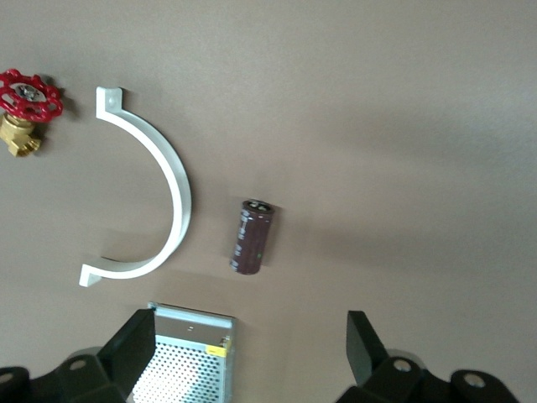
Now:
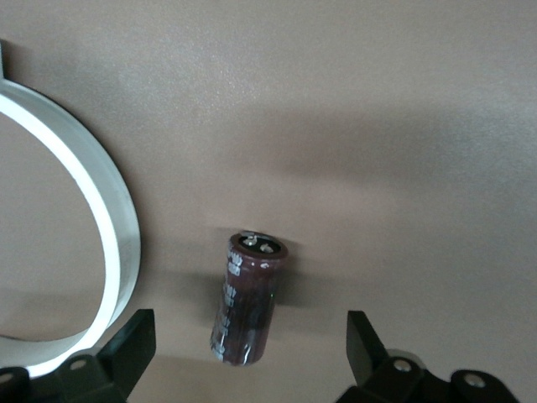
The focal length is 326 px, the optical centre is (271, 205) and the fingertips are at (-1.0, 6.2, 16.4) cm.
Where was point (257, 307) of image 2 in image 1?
[256, 241]
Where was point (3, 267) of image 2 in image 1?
[110, 216]
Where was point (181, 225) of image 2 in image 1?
[215, 194]
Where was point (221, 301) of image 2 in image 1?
[236, 237]
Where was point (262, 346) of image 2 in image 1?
[258, 264]
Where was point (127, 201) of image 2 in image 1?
[185, 179]
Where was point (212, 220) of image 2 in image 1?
[233, 192]
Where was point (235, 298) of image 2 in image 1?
[244, 235]
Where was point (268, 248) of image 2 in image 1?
[264, 208]
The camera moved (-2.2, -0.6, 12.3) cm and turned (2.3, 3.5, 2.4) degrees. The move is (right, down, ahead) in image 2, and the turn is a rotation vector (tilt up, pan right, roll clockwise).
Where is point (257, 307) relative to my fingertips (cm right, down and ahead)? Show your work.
Match in image 1: (256, 241)
Lens distortion: small
Corrected for the turn = (256, 241) rotated by (-2.3, -3.5, -2.4) degrees = (238, 256)
Parallax in y = 256 - 307 = -51 px
Pixels from centre = 256 - 205 = 51 px
Depth = (focal length × move down - pixels from centre × move ahead) / parallax = (326 × (-0.6) - 51 × 12.3) / (-51) = (-195.6 - 627.3) / (-51) = -822.9 / (-51) = 16.1 cm
Right of the camera = (x - centre x) × depth / focal length = (257 - 271) × 16.1 / 326 = -0.7 cm
Down from the camera = (y - centre y) × depth / focal length = (307 - 205) × 16.1 / 326 = 5.0 cm
Offset = (right, down, depth) - fingertips = (-0.7, 5.0, 16.1) - (-1.0, 6.2, 16.4) = (0.3, -1.2, -0.3) cm
Is that point where the fingertips would close? maybe
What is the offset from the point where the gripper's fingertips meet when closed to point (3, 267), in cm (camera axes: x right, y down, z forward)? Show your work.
Match in image 1: (110, 216)
Lens distortion: small
Corrected for the turn = (110, 216) rotated by (-2.3, -3.5, -2.4) degrees = (85, 237)
Parallax in x = 85 - 3 = 82 px
Pixels from centre = 85 - 271 = -186 px
Depth = (focal length × move right - pixels from centre × move ahead) / parallax = (326 × (-2.2) - (-186) × 12.3) / 82 = (-717.2 - (-2287.8)) / 82 = 1570.6 / 82 = 19.2 cm
Right of the camera = (x - centre x) × depth / focal length = (3 - 271) × 19.2 / 326 = -15.8 cm
Down from the camera = (y - centre y) × depth / focal length = (267 - 205) × 19.2 / 326 = 3.7 cm
Offset = (right, down, depth) - fingertips = (-15.8, 3.7, 19.2) - (-1.0, 6.2, 16.4) = (-14.8, -2.5, 2.8) cm
Is that point where the fingertips would close? no
